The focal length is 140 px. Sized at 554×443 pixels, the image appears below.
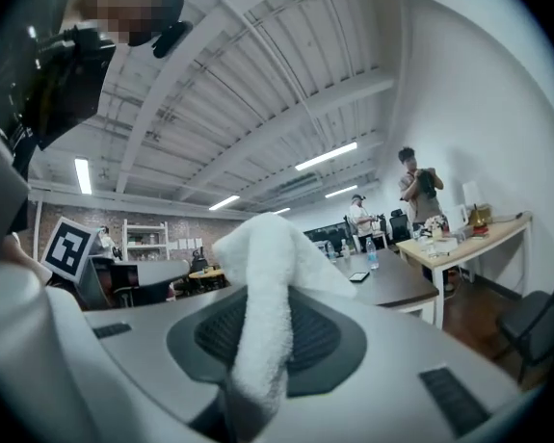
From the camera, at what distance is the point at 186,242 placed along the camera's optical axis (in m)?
3.99

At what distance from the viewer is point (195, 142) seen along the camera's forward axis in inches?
85.19

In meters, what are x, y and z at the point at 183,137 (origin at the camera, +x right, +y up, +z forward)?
(-1.580, 1.412, 1.963)

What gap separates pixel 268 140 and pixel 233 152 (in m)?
0.74

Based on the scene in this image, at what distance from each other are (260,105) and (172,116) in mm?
1317

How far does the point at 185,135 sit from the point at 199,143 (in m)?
0.33

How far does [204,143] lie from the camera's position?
89.88 inches

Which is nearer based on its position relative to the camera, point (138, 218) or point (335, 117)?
point (335, 117)

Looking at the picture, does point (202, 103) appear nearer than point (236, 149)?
Yes

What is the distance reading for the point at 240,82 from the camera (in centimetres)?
135.0

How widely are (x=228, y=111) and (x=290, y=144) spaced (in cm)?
153.2

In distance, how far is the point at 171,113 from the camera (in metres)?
1.45

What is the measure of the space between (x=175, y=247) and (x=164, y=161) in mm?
2476

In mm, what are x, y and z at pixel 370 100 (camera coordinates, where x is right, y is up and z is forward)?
(1731, 2156, 1890)

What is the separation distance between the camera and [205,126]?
1915 millimetres

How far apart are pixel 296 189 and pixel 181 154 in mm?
3419

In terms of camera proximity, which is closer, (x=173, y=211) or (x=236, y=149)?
(x=236, y=149)

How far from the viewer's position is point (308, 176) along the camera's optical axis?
4.54 m

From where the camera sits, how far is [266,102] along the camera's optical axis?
5.795 feet

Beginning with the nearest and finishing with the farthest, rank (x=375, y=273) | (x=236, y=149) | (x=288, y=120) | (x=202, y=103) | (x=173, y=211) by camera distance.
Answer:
(x=375, y=273), (x=202, y=103), (x=288, y=120), (x=236, y=149), (x=173, y=211)

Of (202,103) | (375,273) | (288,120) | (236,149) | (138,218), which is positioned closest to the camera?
(375,273)

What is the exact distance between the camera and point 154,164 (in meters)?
2.32

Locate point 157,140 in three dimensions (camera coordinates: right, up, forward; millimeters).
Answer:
(-1996, 1336, 1786)
